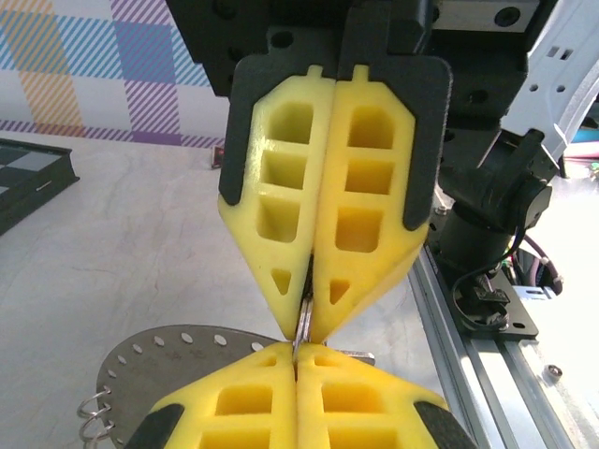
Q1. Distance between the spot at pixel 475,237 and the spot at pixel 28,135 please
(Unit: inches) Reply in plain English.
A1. Straight-line distance, the spot at pixel 475,237 to the spot at pixel 28,135: 25.9 inches.

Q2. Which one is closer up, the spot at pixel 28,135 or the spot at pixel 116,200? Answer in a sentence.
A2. Looking at the spot at pixel 28,135 and the spot at pixel 116,200, the camera sits closer to the spot at pixel 116,200.

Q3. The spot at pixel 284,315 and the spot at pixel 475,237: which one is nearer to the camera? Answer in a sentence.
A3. Of the spot at pixel 284,315 and the spot at pixel 475,237, the lower depth value goes to the spot at pixel 284,315.

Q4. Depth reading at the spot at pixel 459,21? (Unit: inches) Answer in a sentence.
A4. The z-distance from the camera to the spot at pixel 459,21 is 3.9 inches.

